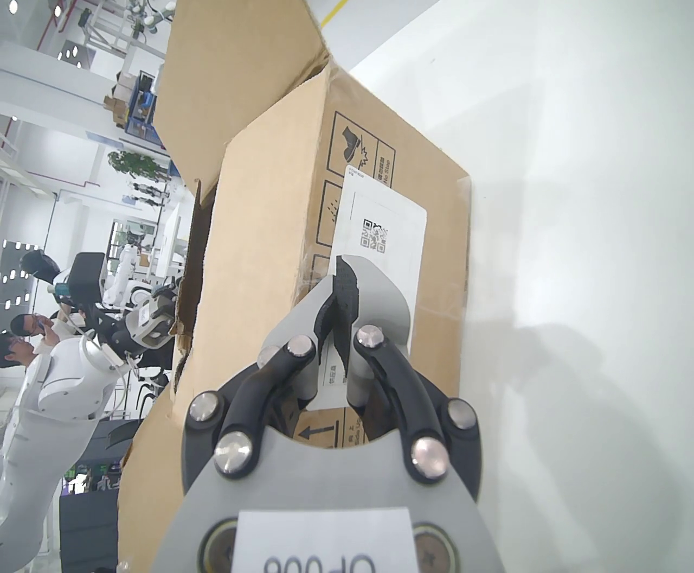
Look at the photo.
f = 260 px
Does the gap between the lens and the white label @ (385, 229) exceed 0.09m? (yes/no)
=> Yes.
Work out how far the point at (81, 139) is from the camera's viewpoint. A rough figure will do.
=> Approximately 5.34m.
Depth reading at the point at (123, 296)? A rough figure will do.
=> Approximately 1.84m.
